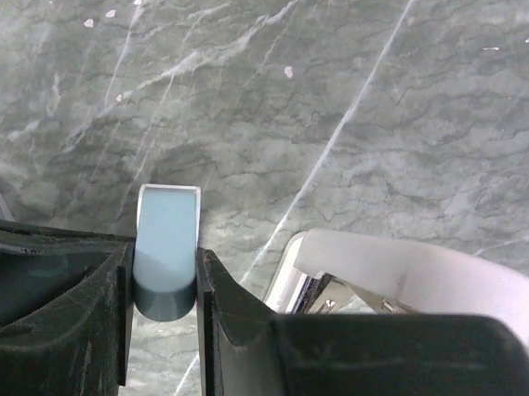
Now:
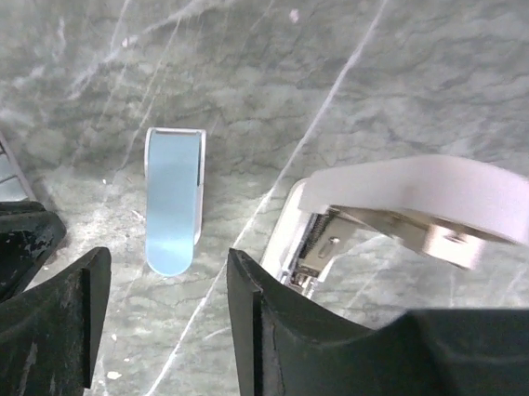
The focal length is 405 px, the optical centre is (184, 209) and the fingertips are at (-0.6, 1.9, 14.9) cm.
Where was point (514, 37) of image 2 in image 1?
[512, 93]
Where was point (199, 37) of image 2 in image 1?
[193, 93]
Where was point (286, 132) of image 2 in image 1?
[282, 186]
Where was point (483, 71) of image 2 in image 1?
[482, 126]
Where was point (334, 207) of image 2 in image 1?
[329, 274]
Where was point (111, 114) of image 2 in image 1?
[104, 167]
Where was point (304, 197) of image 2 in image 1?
[300, 257]
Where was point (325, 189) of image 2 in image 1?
[320, 254]
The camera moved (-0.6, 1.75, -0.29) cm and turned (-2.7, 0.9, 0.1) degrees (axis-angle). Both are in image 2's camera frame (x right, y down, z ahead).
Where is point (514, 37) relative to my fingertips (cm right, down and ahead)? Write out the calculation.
Same point in image 1: (512, 93)
Lens distortion: small
With the camera's turn undone = (512, 93) rotated by (2.7, -0.9, -0.1) degrees = (506, 73)
Shift in y = 73 - 37 = 36 px
Pixels from centre = 73 - 209 = -136 px
Depth = (focal length * move down - pixels from centre * move ahead) / shift = (405 * 1.75 - (-136) * (-0.29)) / 36 = (708.75 - 39.44) / 36 = 669.31 / 36 = 18.6 cm
Right of the camera ≈ 15.4 cm
Down from the camera ≈ -8.0 cm
Offset = (right, down, depth) - fingertips = (15.4, -8.0, 18.6) - (-0.6, 1.9, 14.9) = (16.0, -9.9, 3.7) cm
Between the fingers? no
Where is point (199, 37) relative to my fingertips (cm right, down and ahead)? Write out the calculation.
Same point in image 1: (193, 93)
Lens distortion: small
With the camera's turn undone = (193, 93) rotated by (2.7, -0.9, -0.1) degrees = (186, 72)
Shift in y = 72 - 37 = 35 px
Pixels from centre = 72 - 209 = -137 px
Depth = (focal length * move down - pixels from centre * move ahead) / shift = (405 * 1.75 - (-137) * (-0.29)) / 35 = (708.75 - 39.73) / 35 = 669.02 / 35 = 19.1 cm
Right of the camera = (x - centre x) * depth / focal length = (199 - 184) * 19.1 / 405 = 0.7 cm
Down from the camera = (y - centre y) * depth / focal length = (37 - 209) * 19.1 / 405 = -8.1 cm
Offset = (right, down, depth) - fingertips = (0.7, -8.1, 19.1) - (-0.6, 1.9, 14.9) = (1.3, -10.0, 4.2) cm
Between the fingers? no
